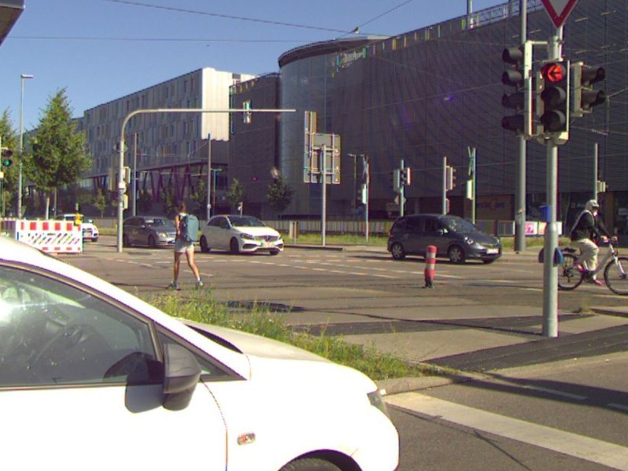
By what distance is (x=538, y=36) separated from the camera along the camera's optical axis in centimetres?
966

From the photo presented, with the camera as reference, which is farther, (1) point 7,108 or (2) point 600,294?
(1) point 7,108

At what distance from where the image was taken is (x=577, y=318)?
10680 millimetres

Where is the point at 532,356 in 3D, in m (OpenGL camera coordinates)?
(2.11, -1.15, -7.98)

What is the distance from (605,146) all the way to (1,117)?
53067mm

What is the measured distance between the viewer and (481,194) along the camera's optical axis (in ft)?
272

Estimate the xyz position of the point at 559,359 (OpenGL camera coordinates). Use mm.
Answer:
(2353, -1157, -7926)

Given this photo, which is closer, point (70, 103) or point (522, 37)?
point (522, 37)

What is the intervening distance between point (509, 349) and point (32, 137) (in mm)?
30457

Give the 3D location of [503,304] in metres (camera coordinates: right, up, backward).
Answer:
(2.81, -1.00, -12.14)

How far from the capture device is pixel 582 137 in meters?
73.2

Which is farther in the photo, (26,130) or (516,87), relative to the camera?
(26,130)

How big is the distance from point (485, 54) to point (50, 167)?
58.2m

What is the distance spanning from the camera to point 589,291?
14.6 meters

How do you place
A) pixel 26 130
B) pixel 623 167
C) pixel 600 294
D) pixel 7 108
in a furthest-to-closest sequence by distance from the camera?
pixel 623 167 > pixel 7 108 > pixel 26 130 > pixel 600 294

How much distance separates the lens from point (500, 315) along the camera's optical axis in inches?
429

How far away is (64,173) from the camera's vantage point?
3454 centimetres

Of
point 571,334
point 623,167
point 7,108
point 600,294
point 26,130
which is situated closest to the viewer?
point 571,334

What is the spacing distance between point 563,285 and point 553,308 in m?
4.35

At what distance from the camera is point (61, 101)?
34.9 m

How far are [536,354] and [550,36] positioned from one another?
12.6ft

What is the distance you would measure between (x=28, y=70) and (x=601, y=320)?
115 feet

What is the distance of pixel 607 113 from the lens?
71319 millimetres
